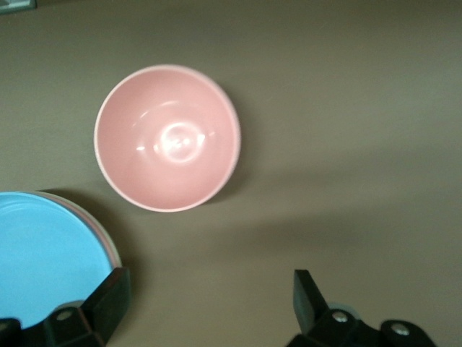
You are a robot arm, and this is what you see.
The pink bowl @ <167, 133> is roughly 137 mm across.
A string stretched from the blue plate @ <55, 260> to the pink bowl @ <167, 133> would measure 198 mm.
